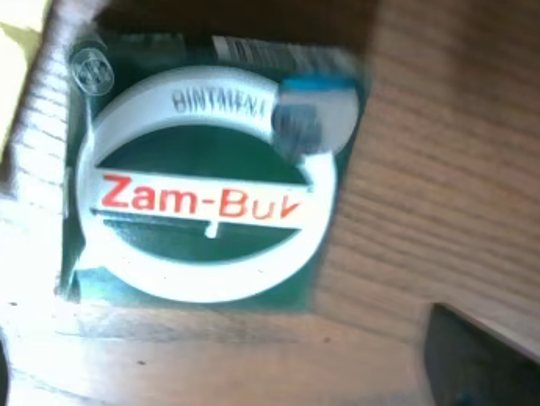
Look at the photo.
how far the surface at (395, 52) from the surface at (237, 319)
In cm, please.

9.6 centimeters

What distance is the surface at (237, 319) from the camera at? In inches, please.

6.7 inches

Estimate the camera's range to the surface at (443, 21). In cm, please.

12.3 centimeters

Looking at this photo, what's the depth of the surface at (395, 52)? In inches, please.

5.0 inches

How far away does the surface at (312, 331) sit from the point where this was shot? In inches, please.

6.9 inches

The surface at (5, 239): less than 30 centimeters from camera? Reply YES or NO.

YES

